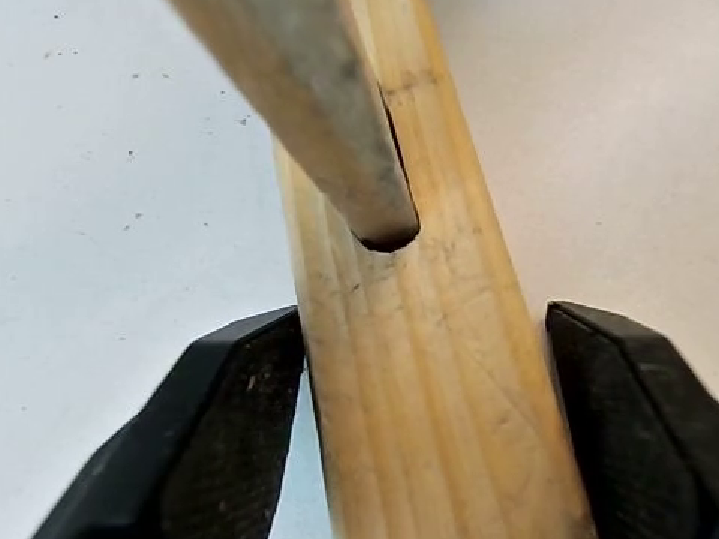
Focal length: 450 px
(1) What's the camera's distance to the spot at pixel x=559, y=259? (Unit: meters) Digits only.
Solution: 0.102
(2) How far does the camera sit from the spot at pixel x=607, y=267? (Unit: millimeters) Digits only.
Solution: 99
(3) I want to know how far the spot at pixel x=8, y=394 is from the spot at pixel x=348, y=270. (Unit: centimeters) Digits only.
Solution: 9.3
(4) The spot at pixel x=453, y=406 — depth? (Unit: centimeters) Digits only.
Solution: 7.2
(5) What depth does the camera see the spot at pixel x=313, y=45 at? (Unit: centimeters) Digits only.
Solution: 4.4
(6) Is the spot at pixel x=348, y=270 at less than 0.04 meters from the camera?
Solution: No.
